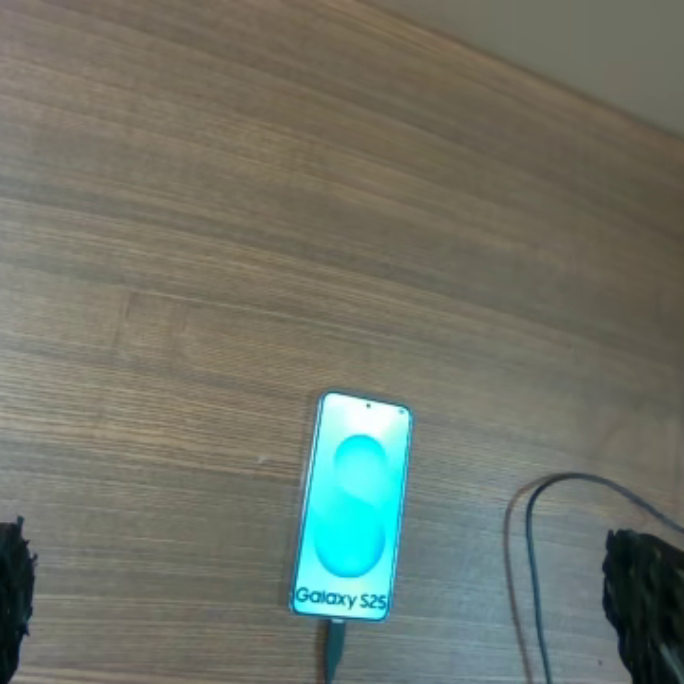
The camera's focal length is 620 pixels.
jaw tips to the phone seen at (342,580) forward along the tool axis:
9 in
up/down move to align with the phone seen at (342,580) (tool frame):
10 in down
